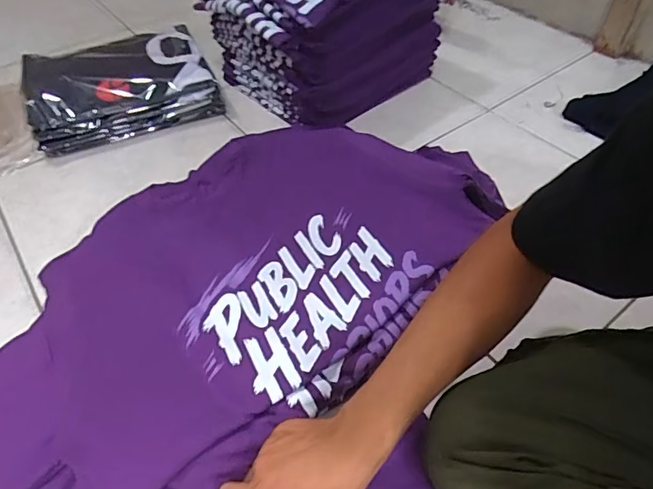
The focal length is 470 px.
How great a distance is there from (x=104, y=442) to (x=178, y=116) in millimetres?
584

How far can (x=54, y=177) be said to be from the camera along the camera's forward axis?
2.580ft

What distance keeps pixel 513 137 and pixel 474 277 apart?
46.5 centimetres

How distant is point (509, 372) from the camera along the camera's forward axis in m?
0.426

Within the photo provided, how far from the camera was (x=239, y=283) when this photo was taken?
560 mm

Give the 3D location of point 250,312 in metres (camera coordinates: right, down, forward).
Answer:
(-0.084, 0.075, 0.525)

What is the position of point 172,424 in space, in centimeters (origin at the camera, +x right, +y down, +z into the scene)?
(-14.5, 17.0, 45.7)

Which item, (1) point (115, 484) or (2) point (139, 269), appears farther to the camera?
(2) point (139, 269)

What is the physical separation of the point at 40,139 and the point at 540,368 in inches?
31.98

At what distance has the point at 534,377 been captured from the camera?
40.9 cm

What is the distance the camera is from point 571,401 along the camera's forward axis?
1.224 feet

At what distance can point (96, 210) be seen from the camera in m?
0.722

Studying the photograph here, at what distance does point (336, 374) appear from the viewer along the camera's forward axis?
1.657 feet

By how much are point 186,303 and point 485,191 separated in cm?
41.3

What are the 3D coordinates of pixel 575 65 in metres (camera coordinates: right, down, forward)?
(0.484, -0.348, 0.886)

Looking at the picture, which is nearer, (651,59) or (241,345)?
(241,345)

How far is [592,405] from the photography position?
36.7cm

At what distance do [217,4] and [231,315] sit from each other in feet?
1.688

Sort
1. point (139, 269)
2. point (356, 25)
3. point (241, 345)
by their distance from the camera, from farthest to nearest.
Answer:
point (356, 25)
point (139, 269)
point (241, 345)

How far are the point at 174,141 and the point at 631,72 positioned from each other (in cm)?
83.8

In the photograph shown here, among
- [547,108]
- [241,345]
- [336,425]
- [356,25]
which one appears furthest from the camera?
[547,108]

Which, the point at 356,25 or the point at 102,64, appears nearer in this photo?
the point at 356,25

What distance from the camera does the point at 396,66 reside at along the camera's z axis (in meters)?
0.789
